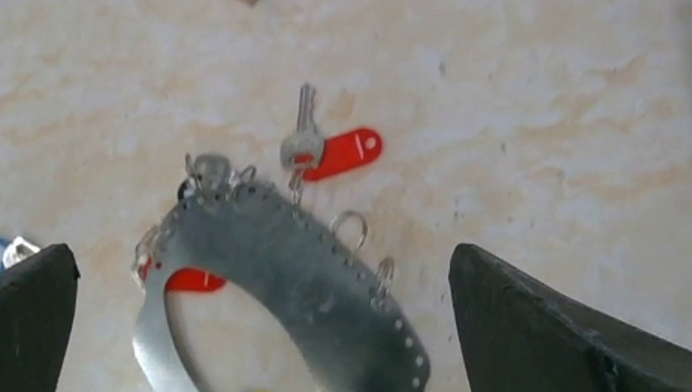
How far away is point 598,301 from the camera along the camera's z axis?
0.978ft

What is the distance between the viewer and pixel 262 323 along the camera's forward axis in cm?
32.8

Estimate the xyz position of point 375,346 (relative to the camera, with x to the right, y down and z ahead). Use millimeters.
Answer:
(13, 70, 311)

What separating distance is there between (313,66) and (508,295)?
27.4 centimetres

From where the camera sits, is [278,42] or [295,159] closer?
[295,159]

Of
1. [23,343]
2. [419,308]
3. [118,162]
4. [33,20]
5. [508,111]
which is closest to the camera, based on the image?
[23,343]

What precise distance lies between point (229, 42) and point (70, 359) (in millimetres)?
206

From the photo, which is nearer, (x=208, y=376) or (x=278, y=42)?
(x=208, y=376)

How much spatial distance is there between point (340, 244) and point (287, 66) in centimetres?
11.3

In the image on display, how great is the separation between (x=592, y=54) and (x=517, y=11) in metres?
0.046

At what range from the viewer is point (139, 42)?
407mm

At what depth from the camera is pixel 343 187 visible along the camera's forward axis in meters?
0.342

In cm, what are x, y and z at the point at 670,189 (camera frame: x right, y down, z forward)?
(14.5, -0.4, 30.7)

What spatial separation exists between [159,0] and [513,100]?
237 millimetres

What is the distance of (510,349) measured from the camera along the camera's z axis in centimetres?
11.6

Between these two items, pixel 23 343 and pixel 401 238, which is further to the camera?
pixel 401 238

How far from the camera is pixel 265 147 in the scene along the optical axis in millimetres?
361

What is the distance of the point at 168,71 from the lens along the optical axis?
0.394 m

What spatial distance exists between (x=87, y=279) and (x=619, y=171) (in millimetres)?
285

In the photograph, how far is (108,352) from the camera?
342 millimetres

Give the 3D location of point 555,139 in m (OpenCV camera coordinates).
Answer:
(0.101, -0.028, 0.326)

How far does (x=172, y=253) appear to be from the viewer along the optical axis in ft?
1.142

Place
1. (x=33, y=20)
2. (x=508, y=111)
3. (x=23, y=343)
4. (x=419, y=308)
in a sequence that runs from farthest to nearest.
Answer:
(x=33, y=20) > (x=508, y=111) > (x=419, y=308) > (x=23, y=343)
